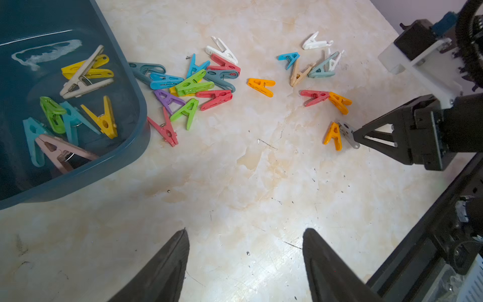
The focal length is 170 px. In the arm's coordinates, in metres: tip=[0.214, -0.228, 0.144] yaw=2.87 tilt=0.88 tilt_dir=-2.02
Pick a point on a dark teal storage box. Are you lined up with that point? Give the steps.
Dark teal storage box: pixel (47, 26)
Where the gripper would land if it went straight down: (220, 230)
Gap right in the picture ≈ -0.254 m
Gap up in the picture ≈ 0.246 m
Picture right, in the arm's axes = (cos(yaw), sin(yaw)) = (cos(2.87), sin(2.87)) = (-0.963, 0.268)
Picture up, in the arm's axes = (-sin(yaw), cos(yaw)) = (-0.268, -0.963)
Move = gap right × picture right + gap up × picture up = -0.254 × (-0.963, 0.268) + 0.246 × (-0.268, -0.963) = (0.179, -0.305) m
Goal = tip + move = (0.214, -0.228) + (0.179, -0.305) = (0.393, -0.533) m
Length of the move = √(0.179² + (-0.305)²) = 0.354 m
Lined up (within 0.02 m)? 0.354 ≥ 0.02, so no
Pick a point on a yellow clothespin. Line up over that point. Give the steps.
Yellow clothespin: pixel (106, 123)
Where the gripper would land if it went straight down: (220, 230)
Gap right in the picture ≈ -0.153 m
Gap up in the picture ≈ 0.119 m
Picture right, in the arm's axes = (cos(yaw), sin(yaw)) = (cos(2.87), sin(2.87)) = (-0.963, 0.268)
Picture up, in the arm's axes = (-sin(yaw), cos(yaw)) = (-0.268, -0.963)
Move = gap right × picture right + gap up × picture up = -0.153 × (-0.963, 0.268) + 0.119 × (-0.268, -0.963) = (0.115, -0.156) m
Goal = tip + move = (0.214, -0.228) + (0.115, -0.156) = (0.329, -0.384) m
Length of the move = √(0.115² + (-0.156)²) = 0.194 m
Already lined up (within 0.02 m)? 0.194 ≥ 0.02, so no
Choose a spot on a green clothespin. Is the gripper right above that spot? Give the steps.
Green clothespin: pixel (52, 109)
Where the gripper would land if it went straight down: (220, 230)
Gap right in the picture ≈ -0.205 m
Gap up in the picture ≈ 0.125 m
Picture right, in the arm's axes = (cos(yaw), sin(yaw)) = (cos(2.87), sin(2.87)) = (-0.963, 0.268)
Picture up, in the arm's axes = (-sin(yaw), cos(yaw)) = (-0.268, -0.963)
Move = gap right × picture right + gap up × picture up = -0.205 × (-0.963, 0.268) + 0.125 × (-0.268, -0.963) = (0.164, -0.175) m
Goal = tip + move = (0.214, -0.228) + (0.164, -0.175) = (0.378, -0.403) m
Length of the move = √(0.164² + (-0.175)²) = 0.240 m
Lined up (within 0.02 m)? 0.240 ≥ 0.02, so no
